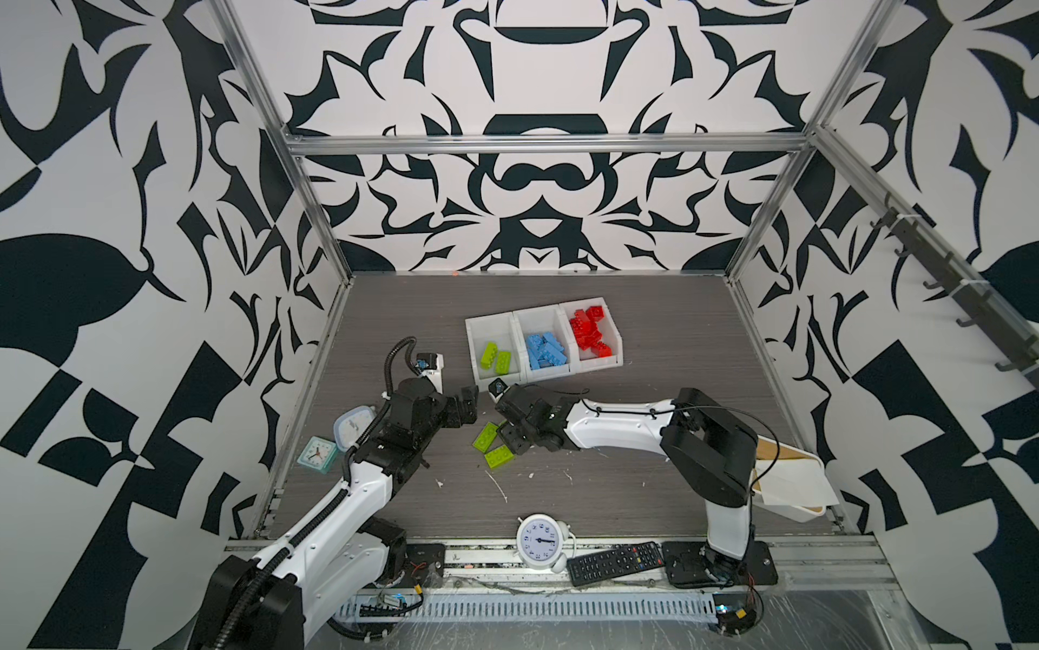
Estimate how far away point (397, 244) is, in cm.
120.8
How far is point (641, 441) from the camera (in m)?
0.554
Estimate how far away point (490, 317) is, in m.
1.028
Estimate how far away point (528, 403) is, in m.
0.712
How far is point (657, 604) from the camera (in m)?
0.721
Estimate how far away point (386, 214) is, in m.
1.121
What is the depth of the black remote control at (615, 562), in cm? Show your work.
Edges: (568, 572), (662, 552)
True span: about 18.2 cm
Span in the image = sqrt((662 - 568)^2 + (572 - 552)^2) = 96 px
Focal length: about 410 px
Depth = focal length * true span / span in the image = 410 * 18.2 / 96 = 77.7 cm
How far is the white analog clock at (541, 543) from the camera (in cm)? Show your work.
Edges: (517, 543), (565, 543)
True span: about 8.8 cm
Span in the image = 565 - 517 = 48 px
Depth = focal length * true span / span in the image = 410 * 8.8 / 48 = 75.2 cm
